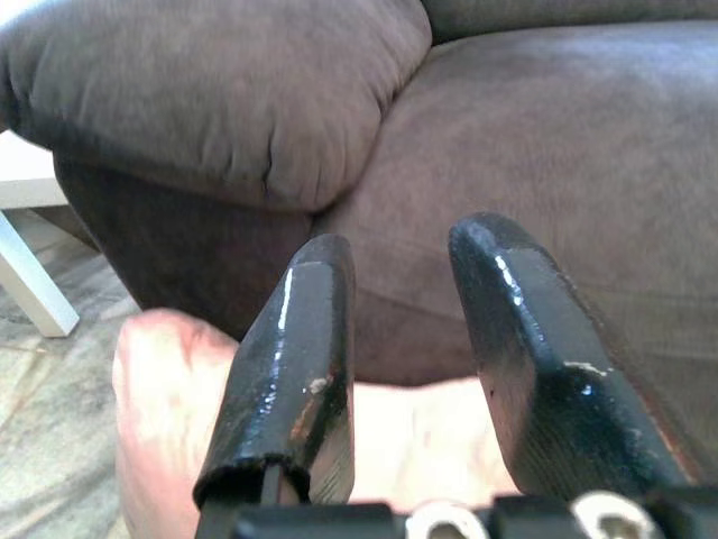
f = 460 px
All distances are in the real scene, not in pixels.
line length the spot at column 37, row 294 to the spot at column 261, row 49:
77.1 cm
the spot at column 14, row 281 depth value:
78.7 cm
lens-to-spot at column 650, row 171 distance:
30.5 cm
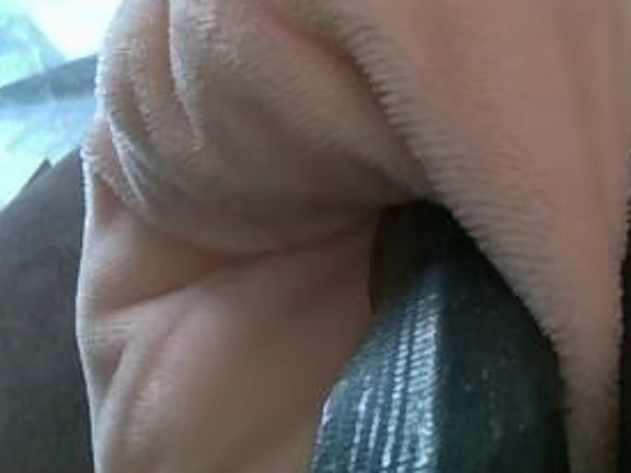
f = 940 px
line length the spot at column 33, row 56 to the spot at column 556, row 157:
144.6 cm
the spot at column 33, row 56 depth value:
142.4 cm
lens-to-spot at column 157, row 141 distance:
9.5 cm
